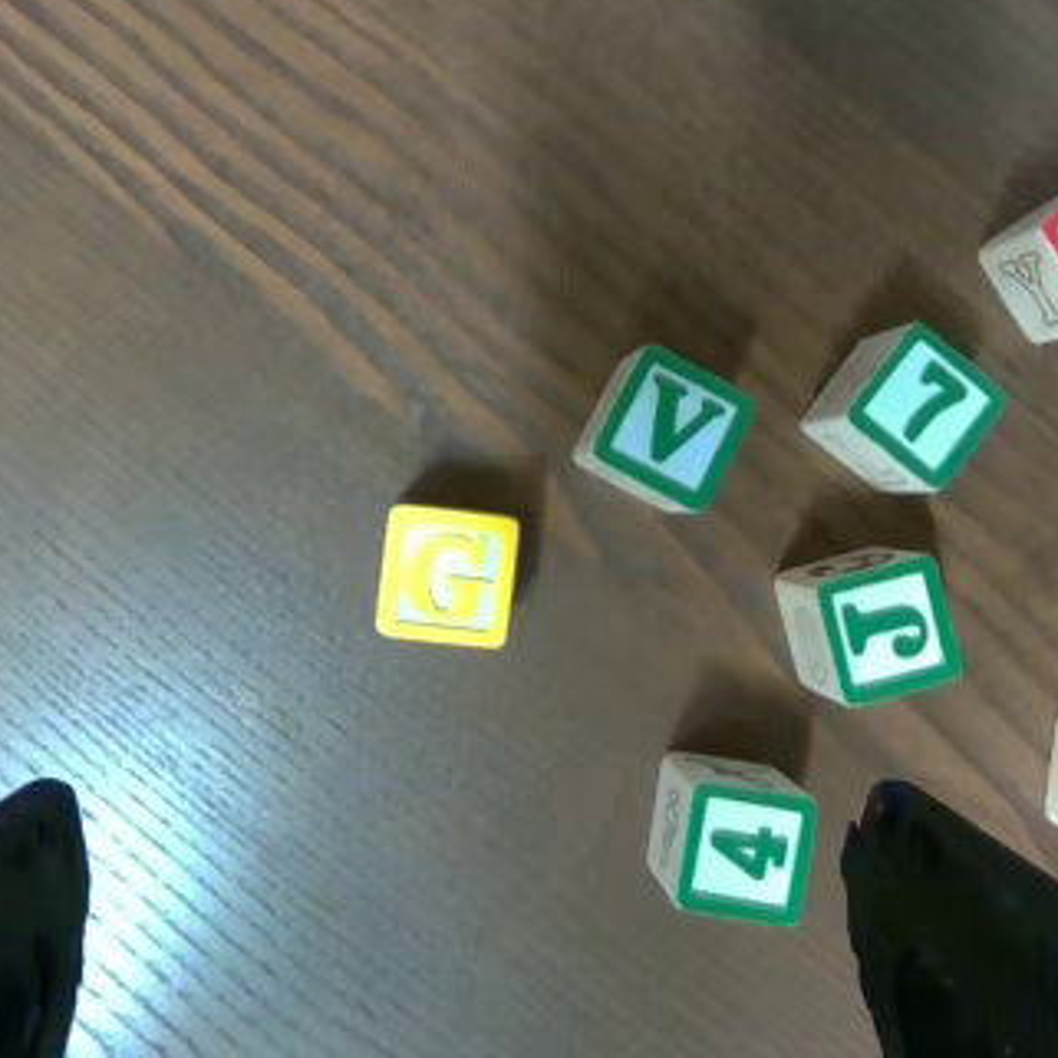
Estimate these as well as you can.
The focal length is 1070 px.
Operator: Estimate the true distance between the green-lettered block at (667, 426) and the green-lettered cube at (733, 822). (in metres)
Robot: 0.093
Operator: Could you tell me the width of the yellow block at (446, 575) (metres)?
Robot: 0.029
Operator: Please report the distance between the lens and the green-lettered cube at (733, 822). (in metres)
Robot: 0.248
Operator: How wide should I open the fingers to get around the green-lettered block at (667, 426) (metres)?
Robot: 0.034
